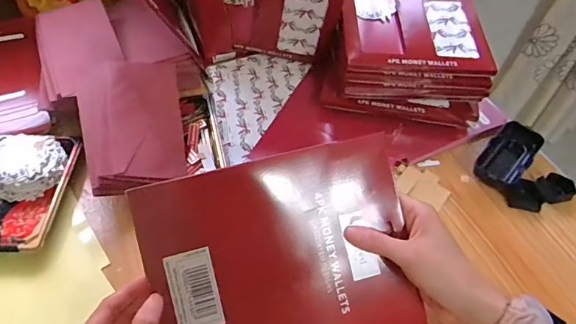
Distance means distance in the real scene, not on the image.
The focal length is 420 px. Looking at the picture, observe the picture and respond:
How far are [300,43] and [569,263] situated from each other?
442mm

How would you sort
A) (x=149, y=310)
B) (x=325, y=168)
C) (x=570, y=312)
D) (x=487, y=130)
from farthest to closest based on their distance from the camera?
(x=487, y=130)
(x=570, y=312)
(x=325, y=168)
(x=149, y=310)

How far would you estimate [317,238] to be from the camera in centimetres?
38.7

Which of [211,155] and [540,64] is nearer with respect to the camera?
[211,155]

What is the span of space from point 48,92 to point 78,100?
45mm

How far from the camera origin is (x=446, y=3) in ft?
1.997

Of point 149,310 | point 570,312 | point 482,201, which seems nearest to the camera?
point 149,310

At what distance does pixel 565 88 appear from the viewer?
1459 millimetres

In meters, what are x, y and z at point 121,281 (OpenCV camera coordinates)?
(-0.178, 0.128, 0.446)

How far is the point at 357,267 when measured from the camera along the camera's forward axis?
1.282 feet

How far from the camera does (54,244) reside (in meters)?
0.470

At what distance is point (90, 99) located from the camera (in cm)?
51.8

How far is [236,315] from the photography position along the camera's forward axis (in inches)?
14.66

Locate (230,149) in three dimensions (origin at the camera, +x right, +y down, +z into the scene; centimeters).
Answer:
(-7.6, -1.6, 54.6)

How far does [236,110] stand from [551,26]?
1.158 metres

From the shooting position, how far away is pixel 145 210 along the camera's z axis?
1.164ft

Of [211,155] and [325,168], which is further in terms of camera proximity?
[211,155]

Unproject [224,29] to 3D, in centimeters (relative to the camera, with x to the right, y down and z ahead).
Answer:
(-9.8, -20.3, 63.7)

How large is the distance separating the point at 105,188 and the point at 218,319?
20.0 centimetres

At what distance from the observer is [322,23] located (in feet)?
1.946

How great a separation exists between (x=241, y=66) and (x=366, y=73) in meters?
0.209

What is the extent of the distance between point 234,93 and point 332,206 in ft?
0.967

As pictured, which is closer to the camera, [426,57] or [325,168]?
[325,168]
